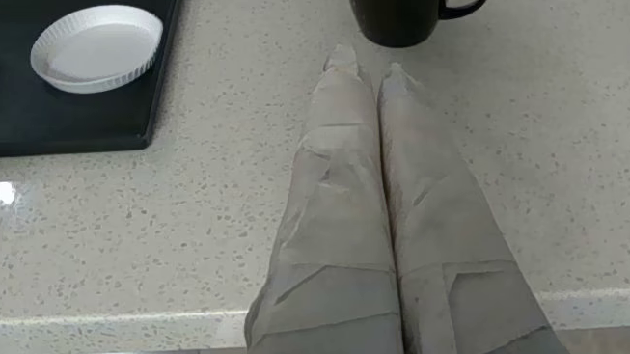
What is the distance between the camera and the spot at pixel [186, 194]? Tell me briefly.
Maybe 392 mm.
What is the distance between the camera and the spot at pixel [204, 110]? Tell me briefly.
Maybe 440 mm.
What is the distance between the camera and the spot at pixel [563, 95]? Tell me briefly.
Maybe 441 mm.
What is the distance between the camera and the spot at pixel [210, 31]? Tell me briefly.
Maybe 501 mm.
What is the distance between the camera and the spot at pixel [44, 153]? Tell me briefly.
Maybe 417 mm.
What is the distance between the camera and the spot at pixel [560, 288]? Tell me briefly.
Maybe 346 mm.
